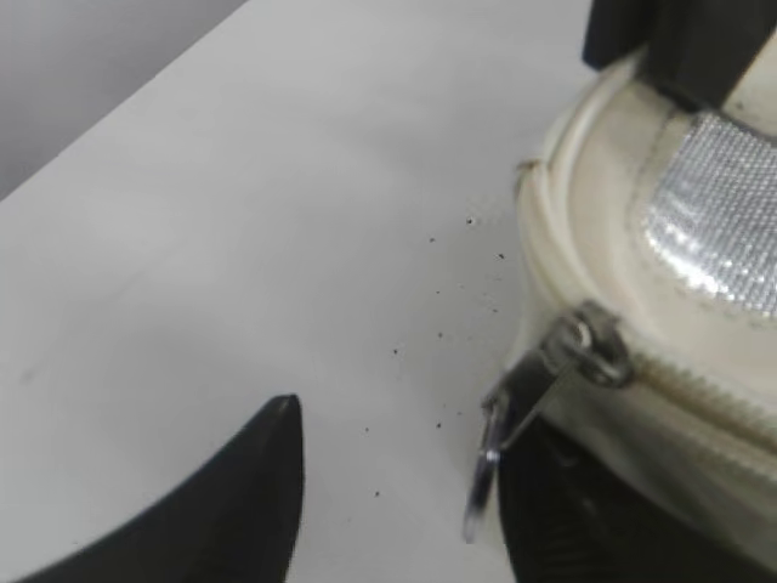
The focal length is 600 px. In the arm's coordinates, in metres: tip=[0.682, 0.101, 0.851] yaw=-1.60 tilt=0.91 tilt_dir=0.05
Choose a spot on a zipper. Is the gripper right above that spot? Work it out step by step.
Zipper: at (680, 381)
Spot straight below the gripper: (421, 509)
Gap right in the image ≈ 0.039 m
Gap up in the image ≈ -0.007 m (measured parallel to the ground, though from here the point appears above the landing spot)
Image right, in the arm's axes = (cos(yaw), sin(yaw)) = (cos(-1.60), sin(-1.60)) = (-0.029, -1.000)
Image up, in the arm's axes = (-sin(yaw), cos(yaw)) = (1.000, -0.029)
Move = gap right * image right + gap up * image up = 0.039 * (-0.029, -1.000) + (-0.007) * (1.000, -0.029) = (-0.008, -0.039) m
New position = tip + move = (0.682, 0.101) + (-0.008, -0.039) = (0.674, 0.062) m
Distance to move = sqrt((-0.008)^2 + (-0.039)^2) = 0.040 m
Lined up (within 0.02 m)? 0.040 >= 0.02, so no
